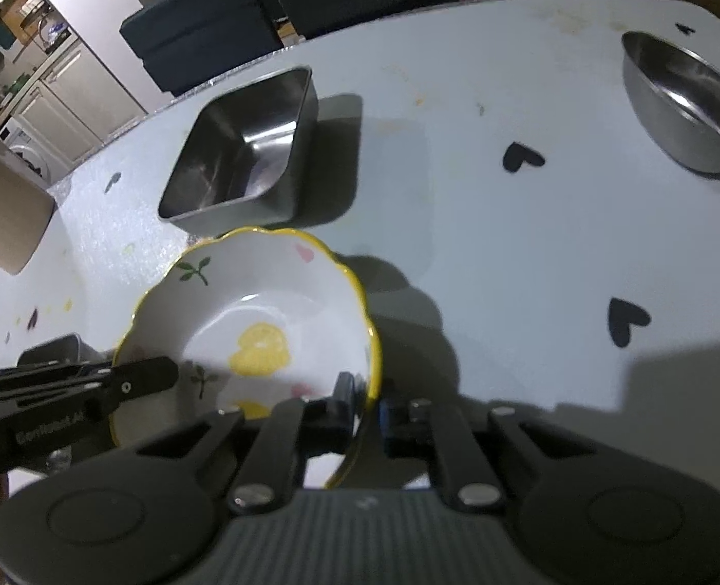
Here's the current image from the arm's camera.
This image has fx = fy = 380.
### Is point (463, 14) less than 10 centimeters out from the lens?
no

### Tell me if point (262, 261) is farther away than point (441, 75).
no

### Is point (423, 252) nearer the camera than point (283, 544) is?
no

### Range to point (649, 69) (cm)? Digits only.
18.3

